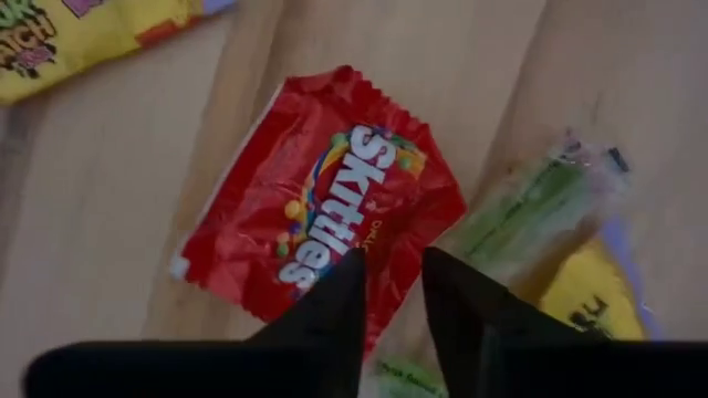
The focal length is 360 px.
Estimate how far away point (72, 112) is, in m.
0.11
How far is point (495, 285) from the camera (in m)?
0.08
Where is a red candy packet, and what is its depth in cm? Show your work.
Location: (337, 184)
Endpoints: (260, 317), (399, 108)
Span in the image = sqrt((399 - 260)^2 + (317 - 108)^2) = 251 px
True span ≈ 7.1 cm
Distance = focal length * true span / span in the image = 360 * 7.1 / 251 = 10.2 cm
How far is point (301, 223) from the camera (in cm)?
9.9
